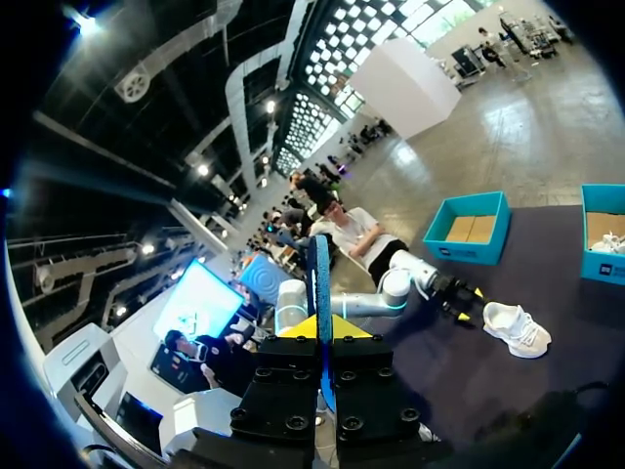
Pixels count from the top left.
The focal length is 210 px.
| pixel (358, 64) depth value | 4.6 m. |
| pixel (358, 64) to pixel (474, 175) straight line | 5.2 m. |
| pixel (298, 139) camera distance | 7.4 m. |
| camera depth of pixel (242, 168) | 7.1 m. |
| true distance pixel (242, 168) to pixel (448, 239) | 7.8 m. |
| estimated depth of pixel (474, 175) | 2.2 m. |
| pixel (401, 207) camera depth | 3.4 m. |
